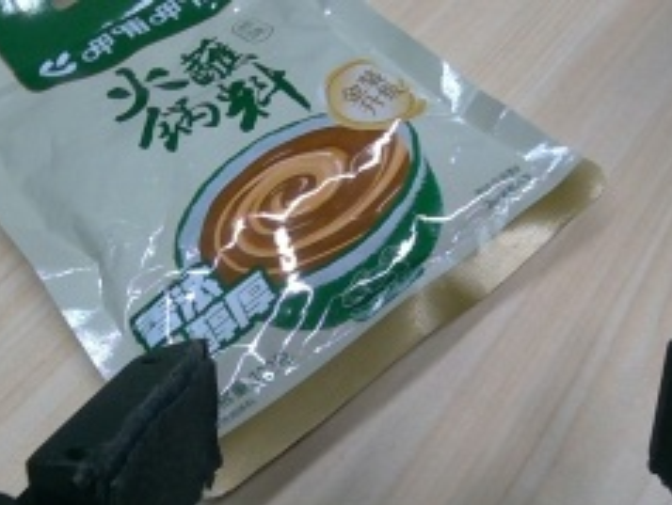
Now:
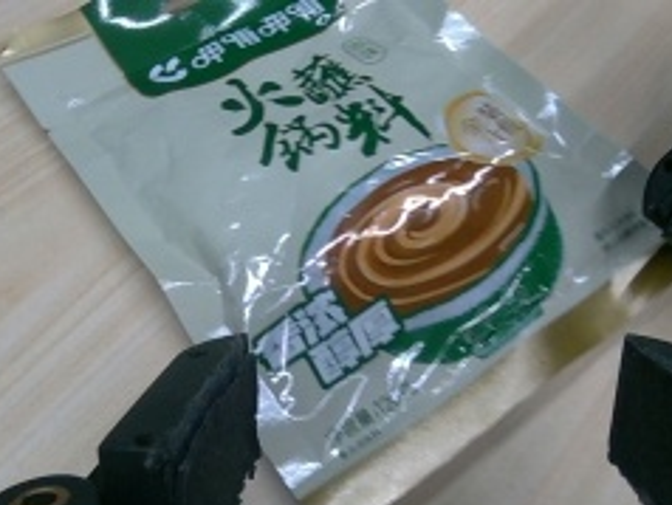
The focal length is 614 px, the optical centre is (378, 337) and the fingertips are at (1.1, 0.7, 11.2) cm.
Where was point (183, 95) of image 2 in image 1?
[70, 88]
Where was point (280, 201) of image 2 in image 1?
[159, 182]
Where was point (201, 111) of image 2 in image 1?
[87, 101]
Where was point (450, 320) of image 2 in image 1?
[326, 285]
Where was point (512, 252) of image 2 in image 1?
[389, 214]
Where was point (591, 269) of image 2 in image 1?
[474, 225]
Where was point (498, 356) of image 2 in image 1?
[379, 317]
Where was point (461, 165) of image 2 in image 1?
[338, 132]
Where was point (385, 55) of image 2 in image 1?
[272, 32]
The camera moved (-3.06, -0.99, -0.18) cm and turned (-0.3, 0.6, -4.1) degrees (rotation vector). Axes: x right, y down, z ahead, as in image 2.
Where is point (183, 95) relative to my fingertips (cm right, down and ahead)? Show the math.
In image 1: (70, 88)
Lens distortion: small
With the camera's turn undone = (70, 88) rotated by (0.3, -0.6, 4.1) degrees = (80, 61)
Disparity in x = 80 − 183 = -103 px
Pixels from centre = 80 − 378 = -298 px
Depth = (focal length × move right − pixels from centre × move ahead) ÷ disparity = (614 × (-3.06) − (-298) × (-0.18)) ÷ (-103) = (-1878.84 − 53.64) ÷ (-103) = -1932.48 ÷ (-103) = 18.8 cm
Right of the camera = (x − centre x) × depth ÷ focal length = (183 − 378) × 18.8 ÷ 614 = -6.0 cm
Down from the camera = (y − centre y) × depth ÷ focal length = (95 − 337) × 18.8 ÷ 614 = -7.4 cm
From the fingertips = (right, down, depth) − fingertips = (-6.0, -7.4, 18.8) − (1.1, 0.7, 11.2) = (-7.1, -8.1, 7.6) cm
Between the fingers? no
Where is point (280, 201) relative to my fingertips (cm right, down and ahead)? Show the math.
In image 1: (159, 182)
Lens distortion: small
With the camera's turn undone = (159, 182) rotated by (0.3, -0.6, 4.1) degrees = (163, 162)
Disparity in x = 163 − 280 = -117 px
Pixels from centre = 163 − 378 = -215 px
Depth = (focal length × move right − pixels from centre × move ahead) ÷ disparity = (614 × (-3.06) − (-215) × (-0.18)) ÷ (-117) = (-1878.84 − 38.7) ÷ (-117) = -1917.54 ÷ (-117) = 16.4 cm
Right of the camera = (x − centre x) × depth ÷ focal length = (280 − 378) × 16.4 ÷ 614 = -2.6 cm
Down from the camera = (y − centre y) × depth ÷ focal length = (201 − 337) × 16.4 ÷ 614 = -3.6 cm
From the fingertips = (right, down, depth) − fingertips = (-2.6, -3.6, 16.4) − (1.1, 0.7, 11.2) = (-3.7, -4.3, 5.2) cm
Between the fingers? no
